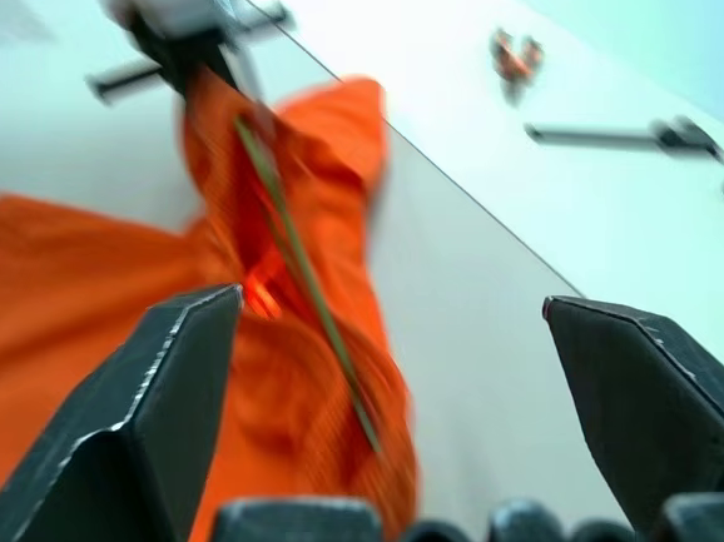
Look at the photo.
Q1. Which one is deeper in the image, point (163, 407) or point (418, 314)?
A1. Point (418, 314)

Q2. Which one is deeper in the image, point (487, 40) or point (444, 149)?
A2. Point (487, 40)

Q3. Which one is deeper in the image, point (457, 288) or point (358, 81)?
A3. Point (358, 81)

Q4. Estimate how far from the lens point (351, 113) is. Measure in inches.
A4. 15.5 inches

